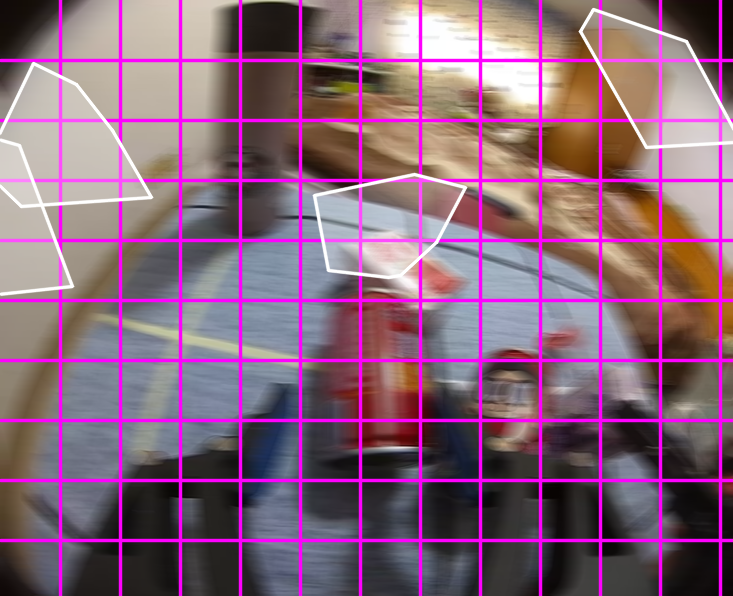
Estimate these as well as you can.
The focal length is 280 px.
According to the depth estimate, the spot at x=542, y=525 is 4 inches from the camera.
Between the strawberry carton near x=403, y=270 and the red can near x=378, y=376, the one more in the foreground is the red can.
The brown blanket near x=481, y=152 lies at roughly 31 inches from the camera.
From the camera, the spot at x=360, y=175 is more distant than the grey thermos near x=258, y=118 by 10 inches.
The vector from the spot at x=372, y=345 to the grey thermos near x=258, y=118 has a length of 7 inches.
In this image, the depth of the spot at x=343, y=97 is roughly 37 inches.
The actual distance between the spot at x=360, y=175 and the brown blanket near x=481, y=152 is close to 26 inches.
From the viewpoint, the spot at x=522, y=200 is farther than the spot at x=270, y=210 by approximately 16 inches.
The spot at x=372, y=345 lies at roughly 5 inches from the camera.
